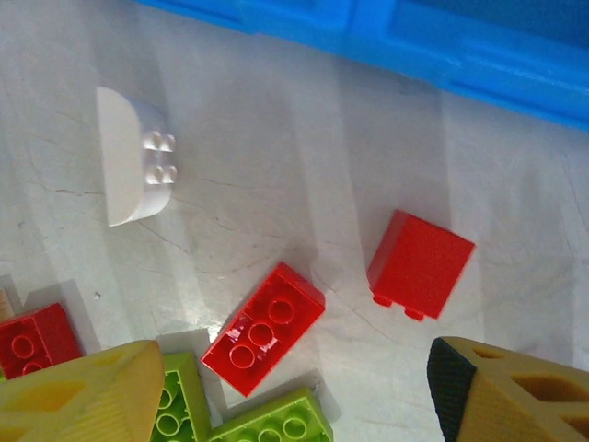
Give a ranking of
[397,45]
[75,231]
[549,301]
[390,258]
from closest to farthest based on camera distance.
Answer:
[397,45] → [390,258] → [549,301] → [75,231]

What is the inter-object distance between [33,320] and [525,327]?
10.29 inches

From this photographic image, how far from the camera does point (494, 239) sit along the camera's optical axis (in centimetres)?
18.3

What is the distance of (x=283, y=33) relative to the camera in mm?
146

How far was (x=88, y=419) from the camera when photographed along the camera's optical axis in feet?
0.201

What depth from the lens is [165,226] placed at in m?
0.201

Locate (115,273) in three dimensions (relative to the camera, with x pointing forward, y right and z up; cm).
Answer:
(20.8, -10.1, -2.9)

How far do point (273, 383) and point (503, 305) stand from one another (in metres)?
0.132

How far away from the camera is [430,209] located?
0.605 ft

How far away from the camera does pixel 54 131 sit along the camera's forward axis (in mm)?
200

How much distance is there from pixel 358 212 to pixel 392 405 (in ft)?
0.364

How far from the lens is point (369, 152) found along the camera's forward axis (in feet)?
0.602

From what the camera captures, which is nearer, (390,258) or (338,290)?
(390,258)

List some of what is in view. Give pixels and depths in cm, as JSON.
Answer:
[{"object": "long red brick", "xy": [264, 326], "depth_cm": 18.1}, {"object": "square red brick", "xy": [420, 263], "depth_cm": 15.7}, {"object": "rounded white brick", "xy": [132, 157], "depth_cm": 16.4}]

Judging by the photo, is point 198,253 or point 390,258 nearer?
point 390,258

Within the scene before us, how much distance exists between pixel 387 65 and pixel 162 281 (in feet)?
0.526

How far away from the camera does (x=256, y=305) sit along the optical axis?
7.07 inches

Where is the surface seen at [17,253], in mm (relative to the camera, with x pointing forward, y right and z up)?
(213, -162, -19)
